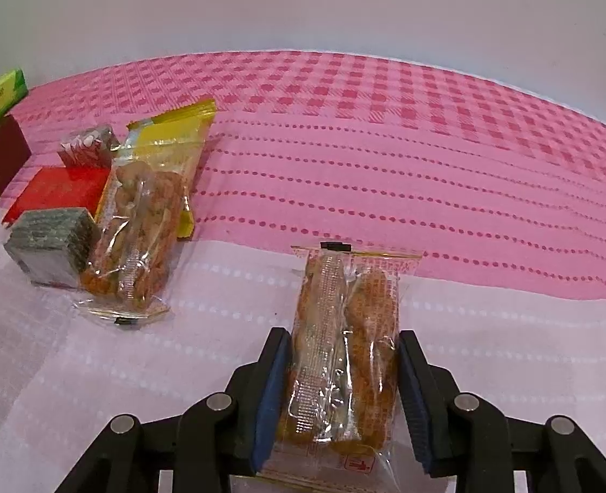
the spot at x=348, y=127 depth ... 22.6 cm
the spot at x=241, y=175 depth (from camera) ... 19.4 cm
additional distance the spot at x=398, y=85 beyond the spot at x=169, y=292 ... 13.4 cm
